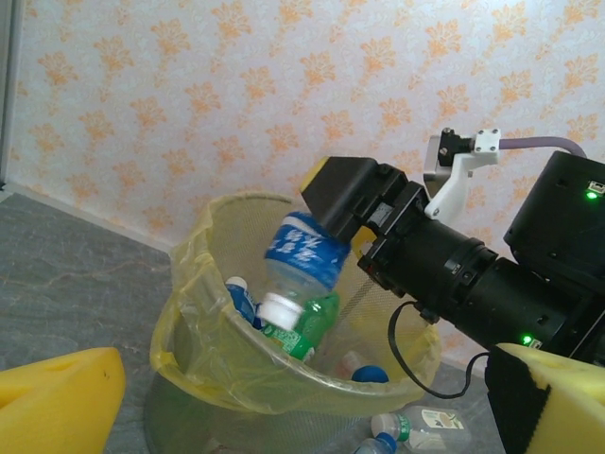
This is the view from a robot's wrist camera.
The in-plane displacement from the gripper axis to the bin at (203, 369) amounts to 8cm to the left and 15cm down.
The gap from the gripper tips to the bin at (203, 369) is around 22cm.
